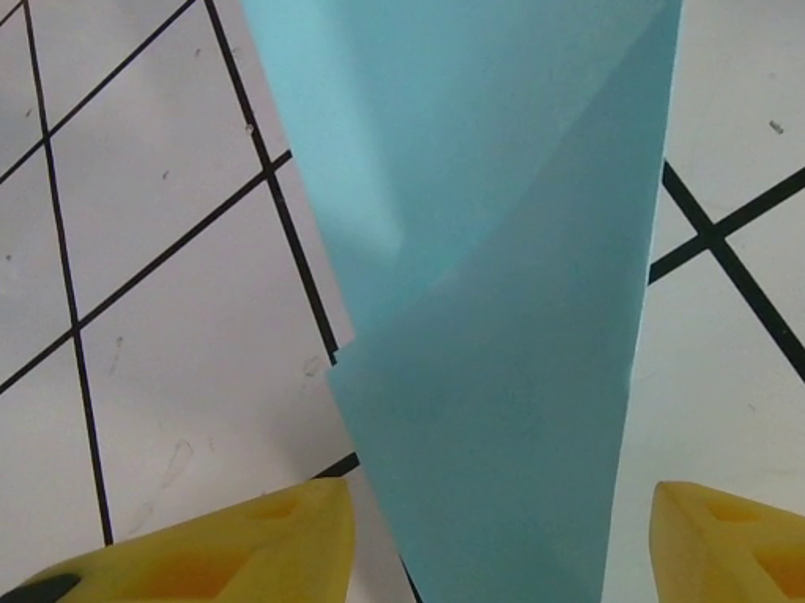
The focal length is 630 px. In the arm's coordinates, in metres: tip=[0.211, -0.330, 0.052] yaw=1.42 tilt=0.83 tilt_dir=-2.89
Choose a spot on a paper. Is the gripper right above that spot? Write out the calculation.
Paper: at (467, 60)
Spot straight below the gripper: (583, 499)
Error right in the image ≈ -0.028 m
Error up in the image ≈ 0.117 m
Image right, in the arm's axes = (cos(yaw), sin(yaw)) = (cos(1.42), sin(1.42)) = (0.150, 0.989)
Image up, in the arm's axes = (-sin(yaw), cos(yaw)) = (-0.989, 0.150)
Move = error right × image right + error up × image up = -0.028 × (0.150, 0.989) + 0.117 × (-0.989, 0.150) = (-0.120, -0.010) m
New position = tip + move = (0.211, -0.330) + (-0.120, -0.010) = (0.091, -0.340) m
Length of the move = √((-0.120)² + (-0.010)²) = 0.120 m
Lined up (within 0.02 m)? 0.120 ≥ 0.02, so no
